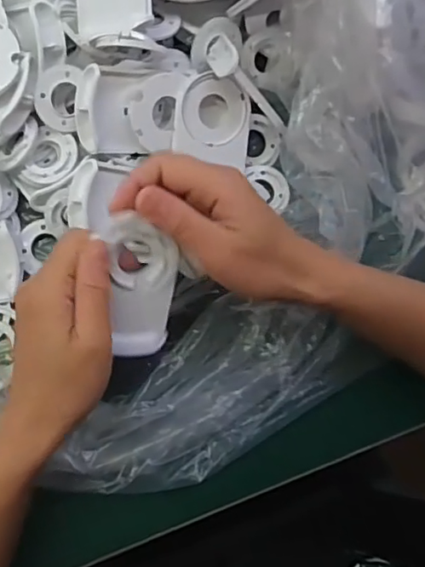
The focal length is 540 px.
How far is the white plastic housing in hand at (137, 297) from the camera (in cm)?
31.9
